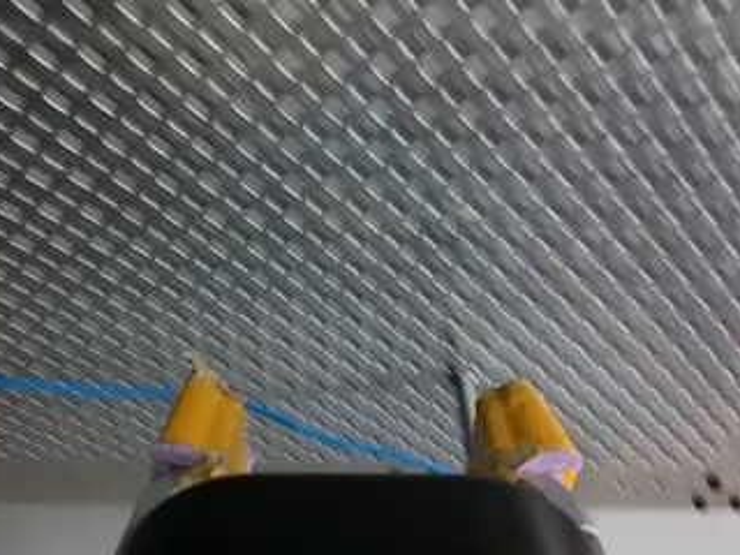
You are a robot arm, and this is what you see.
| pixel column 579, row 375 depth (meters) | 0.443 |
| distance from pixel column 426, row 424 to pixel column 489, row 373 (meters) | 0.064 |
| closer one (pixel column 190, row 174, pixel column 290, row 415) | pixel column 190, row 174 |
